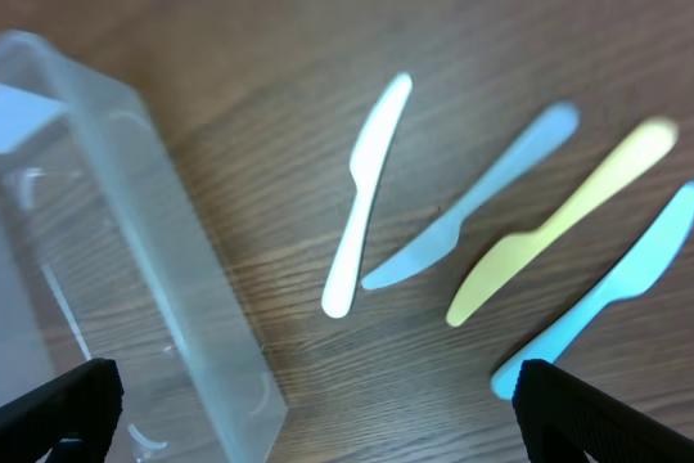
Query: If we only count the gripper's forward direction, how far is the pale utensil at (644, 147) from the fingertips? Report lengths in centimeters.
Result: 17.8 centimeters
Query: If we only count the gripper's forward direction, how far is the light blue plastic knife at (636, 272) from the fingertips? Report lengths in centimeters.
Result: 15.3 centimeters
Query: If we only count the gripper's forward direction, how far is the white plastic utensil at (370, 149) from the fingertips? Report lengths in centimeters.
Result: 21.8 centimeters
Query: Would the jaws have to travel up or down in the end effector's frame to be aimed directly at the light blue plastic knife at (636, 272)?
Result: down
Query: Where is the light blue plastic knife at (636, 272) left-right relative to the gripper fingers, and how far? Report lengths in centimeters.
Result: right by 20.2 centimeters
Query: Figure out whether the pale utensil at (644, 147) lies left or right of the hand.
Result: right
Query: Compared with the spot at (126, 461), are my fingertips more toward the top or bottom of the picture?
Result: top
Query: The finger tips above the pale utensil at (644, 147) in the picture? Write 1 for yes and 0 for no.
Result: 0
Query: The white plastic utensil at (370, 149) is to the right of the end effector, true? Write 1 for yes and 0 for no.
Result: 1
